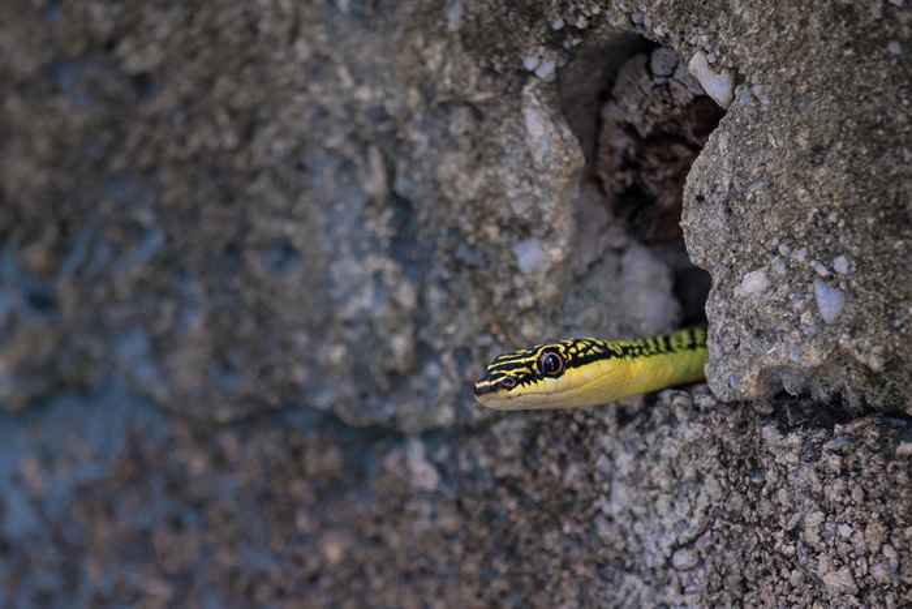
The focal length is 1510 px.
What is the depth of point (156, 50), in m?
0.326
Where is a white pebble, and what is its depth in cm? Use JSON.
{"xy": [713, 80], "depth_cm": 25.5}
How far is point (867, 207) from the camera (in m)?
0.239
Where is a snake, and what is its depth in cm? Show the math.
Location: (592, 372)
Endpoints: (474, 387), (706, 354)
Span in pixels = √((706 − 474)² + (387 − 354)²) = 234 px
Physical span ≈ 4.2 cm
Depth = focal length × physical span / span in pixels = 1510 × 4.2 / 234 = 27.1 cm
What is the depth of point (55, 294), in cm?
36.6
